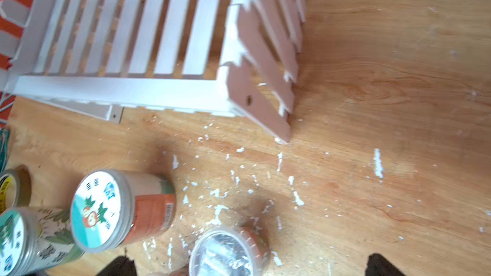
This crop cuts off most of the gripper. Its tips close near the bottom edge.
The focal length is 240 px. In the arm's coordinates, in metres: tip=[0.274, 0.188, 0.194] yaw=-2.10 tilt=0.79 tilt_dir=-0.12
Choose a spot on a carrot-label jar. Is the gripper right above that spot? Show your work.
Carrot-label jar: pixel (123, 203)
Where the gripper would land: (312, 224)
Error right in the image: about -0.181 m
Error up in the image: about 0.019 m
Image right, in the arm's axes = (cos(yaw), sin(yaw)) = (cos(-2.10), sin(-2.10)) = (-0.505, -0.863)
Image up, in the arm's axes = (-sin(yaw), cos(yaw)) = (0.863, -0.505)
Move = error right * image right + error up * image up = -0.181 * (-0.505, -0.863) + 0.019 * (0.863, -0.505) = (0.108, 0.147) m
Target = tip + move = (0.274, 0.188) + (0.108, 0.147) = (0.382, 0.335) m
Length of the move = sqrt(0.108^2 + 0.147^2) = 0.182 m
Lined up (within 0.02 m)? 0.182 >= 0.02, so no
